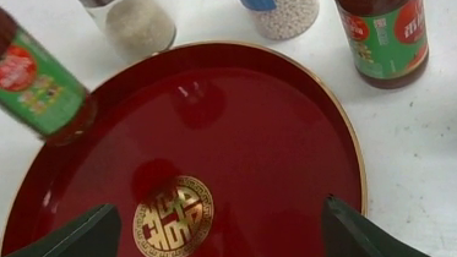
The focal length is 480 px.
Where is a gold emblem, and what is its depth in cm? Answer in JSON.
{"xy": [172, 224], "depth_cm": 37.1}
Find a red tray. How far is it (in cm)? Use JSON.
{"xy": [217, 146], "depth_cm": 38.8}
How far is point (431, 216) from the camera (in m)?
0.303
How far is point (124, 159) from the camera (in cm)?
42.2
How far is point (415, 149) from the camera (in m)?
0.326
